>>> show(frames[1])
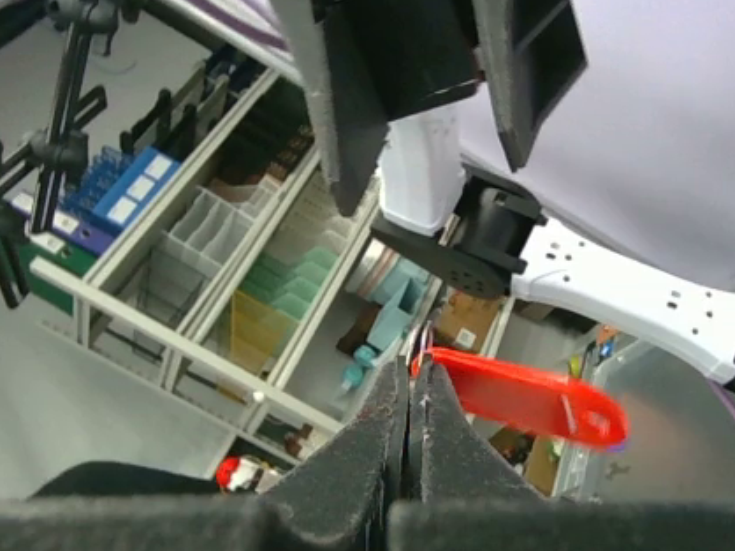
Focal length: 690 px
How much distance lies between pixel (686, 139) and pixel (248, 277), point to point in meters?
~1.82 meters
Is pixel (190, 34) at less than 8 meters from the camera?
yes
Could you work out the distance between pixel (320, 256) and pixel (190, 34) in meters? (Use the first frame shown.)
Straight line: 1.43 meters.
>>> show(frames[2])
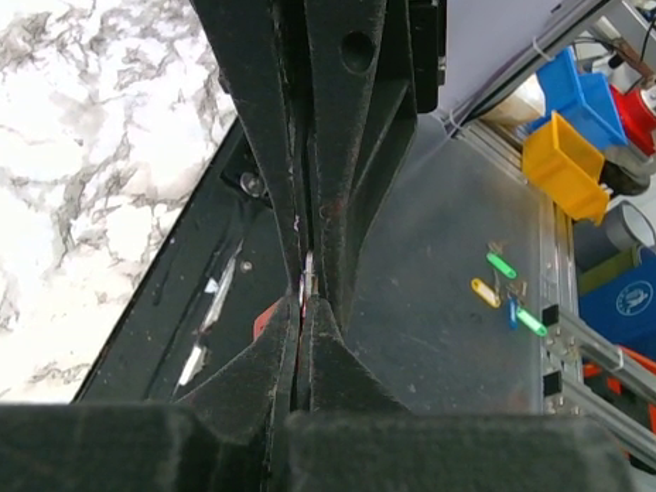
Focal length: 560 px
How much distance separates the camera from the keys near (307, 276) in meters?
Roughly 0.16 meters from the viewpoint.
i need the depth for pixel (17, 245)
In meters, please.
Around 0.43 meters.
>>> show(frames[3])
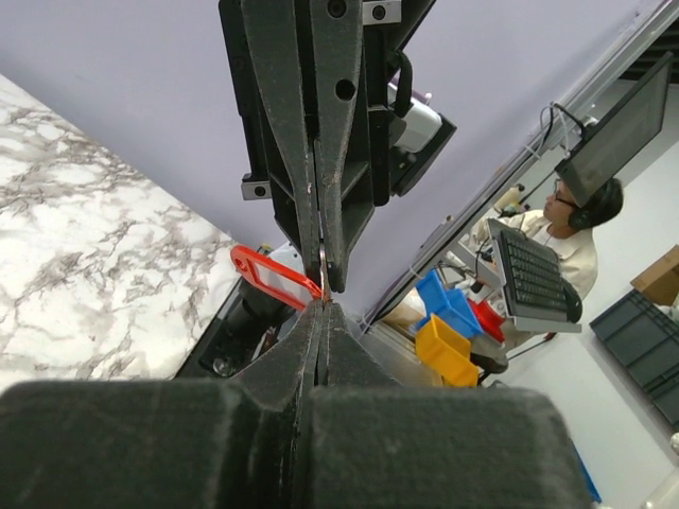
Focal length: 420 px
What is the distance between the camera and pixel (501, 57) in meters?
Depth: 0.75 meters.
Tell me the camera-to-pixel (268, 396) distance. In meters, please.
0.07 meters or so.
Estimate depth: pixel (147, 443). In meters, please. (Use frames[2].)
Around 0.03 meters.
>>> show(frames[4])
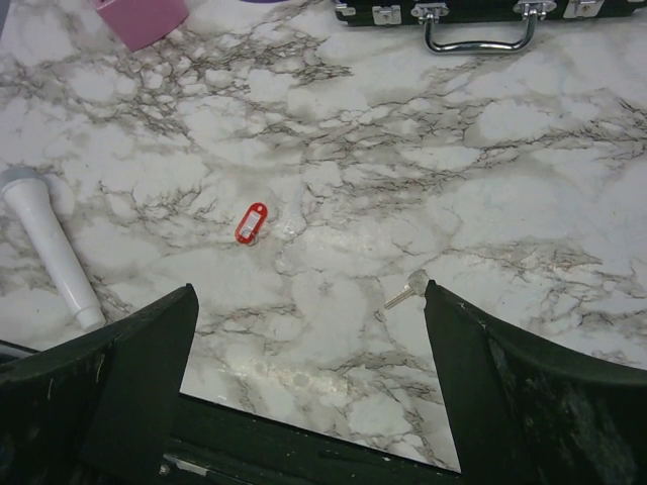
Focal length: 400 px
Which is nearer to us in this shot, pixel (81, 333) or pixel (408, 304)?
It's pixel (408, 304).
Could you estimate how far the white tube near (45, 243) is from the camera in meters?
Somewhere near 0.47 meters.
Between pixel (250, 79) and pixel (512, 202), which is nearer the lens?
Pixel (512, 202) is nearer the lens.
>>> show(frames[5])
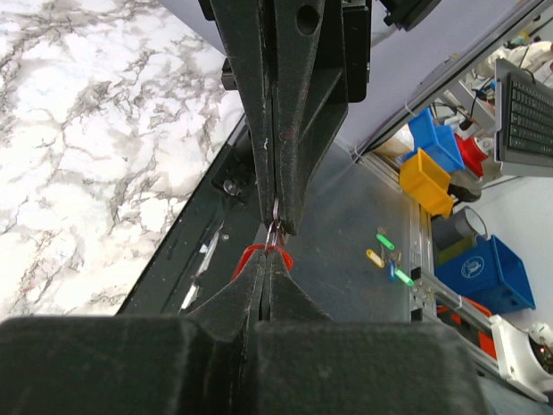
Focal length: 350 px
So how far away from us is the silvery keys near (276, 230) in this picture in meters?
Roughly 0.15 meters.
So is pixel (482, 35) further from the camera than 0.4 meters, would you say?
yes
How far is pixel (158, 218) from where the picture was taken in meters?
Pixel (158, 218) sits about 0.50 meters away.
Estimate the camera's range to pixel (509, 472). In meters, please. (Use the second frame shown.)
Looks like 0.03 meters.
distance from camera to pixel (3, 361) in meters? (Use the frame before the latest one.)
0.49 meters or so.
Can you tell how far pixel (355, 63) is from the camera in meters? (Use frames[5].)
Maybe 0.16 meters.
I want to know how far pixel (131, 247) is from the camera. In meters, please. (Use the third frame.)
0.67 meters.
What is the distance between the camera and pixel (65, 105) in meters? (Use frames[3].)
Maybe 0.83 meters.
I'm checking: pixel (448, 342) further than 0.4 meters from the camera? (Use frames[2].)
yes
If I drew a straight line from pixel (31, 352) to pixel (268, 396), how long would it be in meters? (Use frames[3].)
It's about 0.51 meters.
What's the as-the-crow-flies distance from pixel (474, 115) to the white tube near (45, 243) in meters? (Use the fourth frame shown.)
That's roughly 0.50 meters.
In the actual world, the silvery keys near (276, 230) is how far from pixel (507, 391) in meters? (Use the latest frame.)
Estimated: 0.90 meters.
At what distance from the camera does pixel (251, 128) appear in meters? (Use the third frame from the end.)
It's roughly 0.20 meters from the lens.
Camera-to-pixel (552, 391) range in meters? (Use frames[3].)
Somewhere near 2.58 meters.
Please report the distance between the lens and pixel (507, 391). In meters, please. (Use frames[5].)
It's about 0.76 meters away.
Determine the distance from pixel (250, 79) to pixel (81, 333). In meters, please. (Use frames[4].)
Somewhere around 0.37 meters.
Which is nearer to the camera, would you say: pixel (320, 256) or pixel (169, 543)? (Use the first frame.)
The nearer one is pixel (169, 543).
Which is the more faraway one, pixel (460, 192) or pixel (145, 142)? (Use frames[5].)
Pixel (460, 192) is the more distant one.
